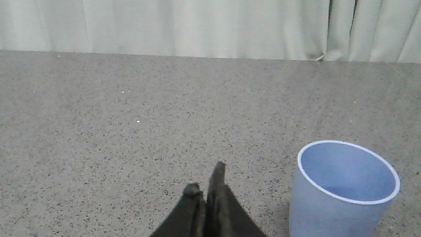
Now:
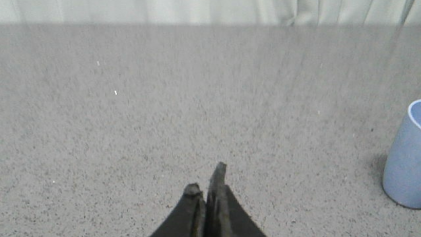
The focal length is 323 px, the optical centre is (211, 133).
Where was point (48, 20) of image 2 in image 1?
[77, 49]
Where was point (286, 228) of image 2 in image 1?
out of view
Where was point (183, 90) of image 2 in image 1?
[208, 122]
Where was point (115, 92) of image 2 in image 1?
[138, 122]
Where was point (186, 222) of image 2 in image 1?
on the gripper
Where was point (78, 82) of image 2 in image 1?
[101, 109]
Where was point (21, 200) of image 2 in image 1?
[29, 233]
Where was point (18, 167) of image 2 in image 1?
[30, 196]
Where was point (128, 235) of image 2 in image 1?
out of view
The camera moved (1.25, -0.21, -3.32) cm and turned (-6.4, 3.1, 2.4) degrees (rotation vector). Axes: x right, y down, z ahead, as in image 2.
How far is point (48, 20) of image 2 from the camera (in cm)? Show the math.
Same point in image 1: (77, 49)
Lens distortion: small
Without the rotation = (77, 49) rotated by (6.4, -3.1, -2.4) degrees = (46, 13)
Parallax in y = 13 - 20 = -7 px, too small to triangulate
Depth: about 71.2 cm
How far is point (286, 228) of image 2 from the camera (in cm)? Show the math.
Same point in image 1: out of view, so can't triangulate
Depth: about 34.1 cm
